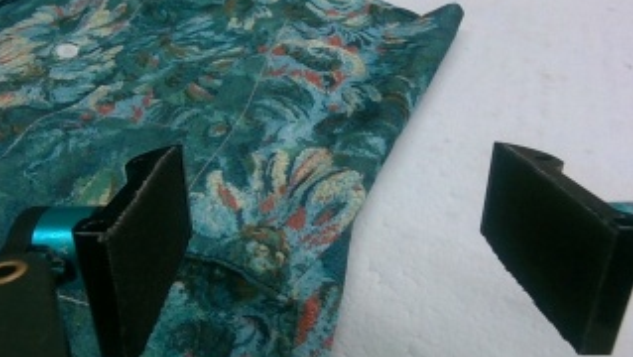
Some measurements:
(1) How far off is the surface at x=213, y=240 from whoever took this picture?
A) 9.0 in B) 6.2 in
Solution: B) 6.2 in
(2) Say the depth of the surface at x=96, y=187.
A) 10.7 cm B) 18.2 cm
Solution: B) 18.2 cm
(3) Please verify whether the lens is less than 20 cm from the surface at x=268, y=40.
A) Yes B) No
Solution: B) No
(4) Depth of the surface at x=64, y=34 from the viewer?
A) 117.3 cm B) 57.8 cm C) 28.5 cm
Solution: C) 28.5 cm
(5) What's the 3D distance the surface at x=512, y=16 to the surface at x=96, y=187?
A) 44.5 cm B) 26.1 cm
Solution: B) 26.1 cm
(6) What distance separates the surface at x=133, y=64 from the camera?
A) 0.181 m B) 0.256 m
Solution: B) 0.256 m
